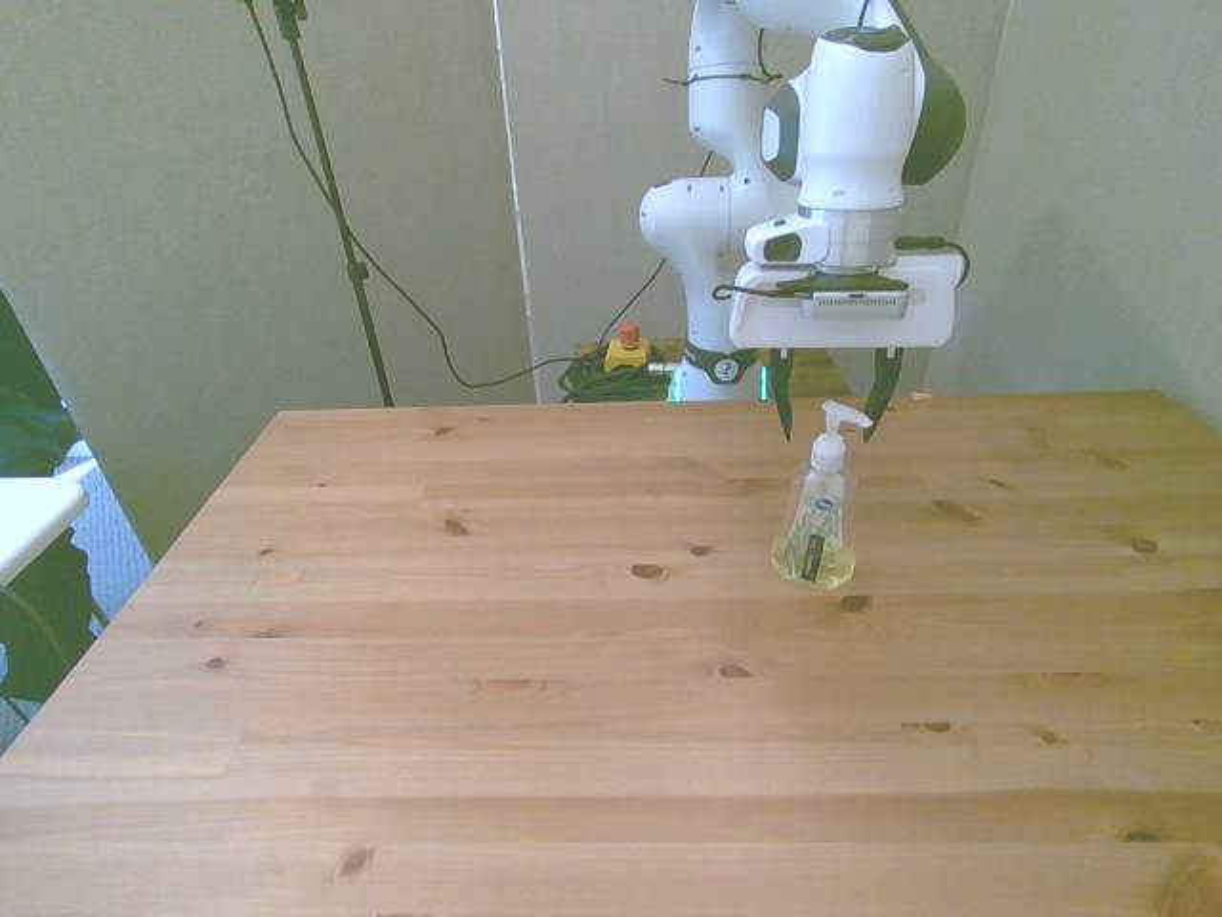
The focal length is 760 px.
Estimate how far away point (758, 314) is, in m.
0.680
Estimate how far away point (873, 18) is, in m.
0.727
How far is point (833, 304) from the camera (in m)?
0.670
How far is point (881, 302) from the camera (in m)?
0.667
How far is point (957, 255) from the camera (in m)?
0.655
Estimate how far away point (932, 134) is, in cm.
66.5
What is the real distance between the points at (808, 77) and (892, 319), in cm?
21.4
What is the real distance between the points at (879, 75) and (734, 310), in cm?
21.0
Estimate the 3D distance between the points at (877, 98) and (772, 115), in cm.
10.9
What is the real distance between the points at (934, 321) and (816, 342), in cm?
10.3
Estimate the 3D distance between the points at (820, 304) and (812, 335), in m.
0.028
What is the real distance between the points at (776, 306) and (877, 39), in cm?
21.6
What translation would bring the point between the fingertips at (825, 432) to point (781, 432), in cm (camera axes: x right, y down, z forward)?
-4.5, 0.0, -0.8
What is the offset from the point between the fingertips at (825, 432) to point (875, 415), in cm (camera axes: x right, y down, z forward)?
4.0, -1.6, -2.4
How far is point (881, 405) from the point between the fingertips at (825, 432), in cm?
5.8
